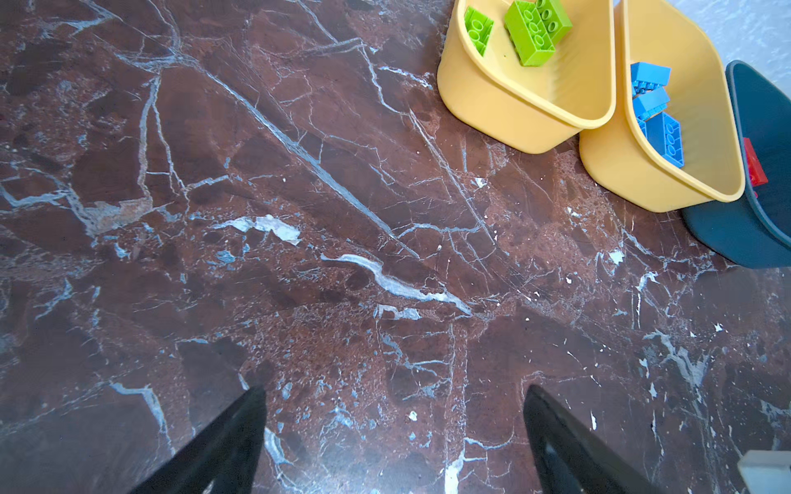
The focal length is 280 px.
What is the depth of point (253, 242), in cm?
19.2
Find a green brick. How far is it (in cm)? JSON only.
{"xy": [556, 19], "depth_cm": 31.7}
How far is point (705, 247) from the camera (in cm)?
35.1
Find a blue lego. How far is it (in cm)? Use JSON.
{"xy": [663, 127], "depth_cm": 34.0}
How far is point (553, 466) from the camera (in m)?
0.080
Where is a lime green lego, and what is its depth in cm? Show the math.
Location: (525, 28)
Edges: (511, 39), (544, 26)
Span in the image = sqrt((544 - 511)^2 + (39 - 26)^2) = 35 px
Actual span ≈ 4.1 cm
Depth = focal length * actual span / span in the image = 280 * 4.1 / 35 = 32.8 cm
